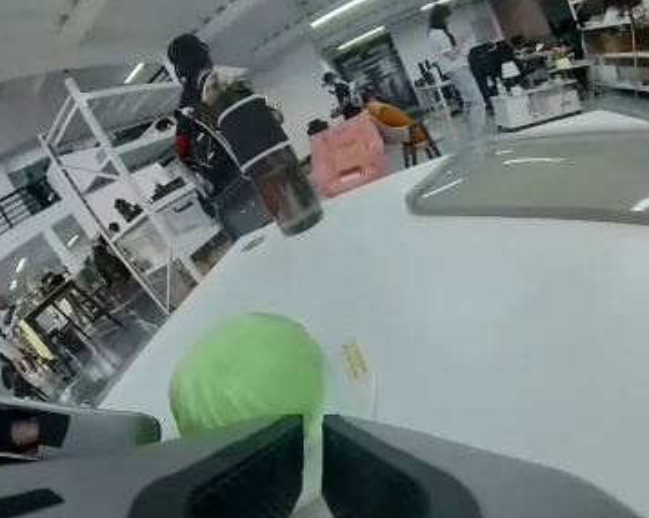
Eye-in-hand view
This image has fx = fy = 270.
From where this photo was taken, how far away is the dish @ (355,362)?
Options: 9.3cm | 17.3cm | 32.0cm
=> 17.3cm
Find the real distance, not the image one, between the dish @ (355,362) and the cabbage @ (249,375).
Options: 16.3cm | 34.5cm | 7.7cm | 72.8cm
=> 7.7cm
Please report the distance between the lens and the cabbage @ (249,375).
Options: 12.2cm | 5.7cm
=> 12.2cm
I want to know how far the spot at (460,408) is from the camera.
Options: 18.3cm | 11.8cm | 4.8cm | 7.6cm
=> 11.8cm
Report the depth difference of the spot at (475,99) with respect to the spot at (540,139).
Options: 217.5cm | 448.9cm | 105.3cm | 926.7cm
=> 217.5cm
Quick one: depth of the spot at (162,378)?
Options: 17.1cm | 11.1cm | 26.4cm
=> 26.4cm
